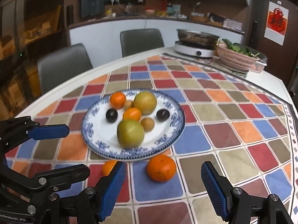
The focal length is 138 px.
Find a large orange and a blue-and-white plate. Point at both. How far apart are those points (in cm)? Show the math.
Large orange: pixel (161, 168), depth ≈ 17.6 cm
Blue-and-white plate: pixel (90, 126), depth ≈ 25.3 cm
Gap across the image ≈ 15.6 cm
Depth gap = 25.3 - 17.6 = 7.7 cm
Distance = √(gap across the image² + depth gap²) = √(15.6² + 7.7²) = 17.4 cm
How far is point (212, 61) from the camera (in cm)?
67.6
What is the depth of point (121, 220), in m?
0.145
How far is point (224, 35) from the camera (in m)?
1.380
